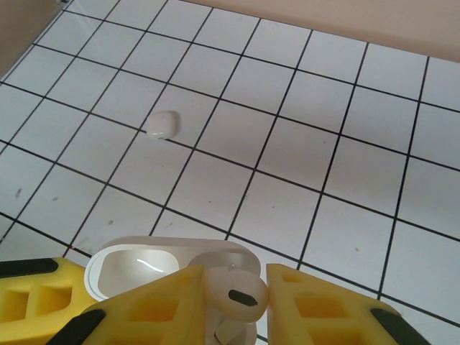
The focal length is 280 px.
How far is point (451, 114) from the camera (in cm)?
42.8
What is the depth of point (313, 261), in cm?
36.2
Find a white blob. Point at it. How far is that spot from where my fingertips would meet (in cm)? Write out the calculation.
Where the fingertips would meet: pixel (236, 280), depth ≈ 9.3 cm
White blob: pixel (163, 123), depth ≈ 45.1 cm
Ahead = object depth - fingertip depth = 45.1 - 9.3 = 35.8 cm
Right of the fingertips ≈ -10.7 cm
Down from the fingertips ≈ -11.6 cm
Straight-line distance = √(ahead² + right² + down²) = √(35.8² + (-10.7)² + (-11.6)²) = 39.1 cm
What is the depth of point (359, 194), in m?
0.39
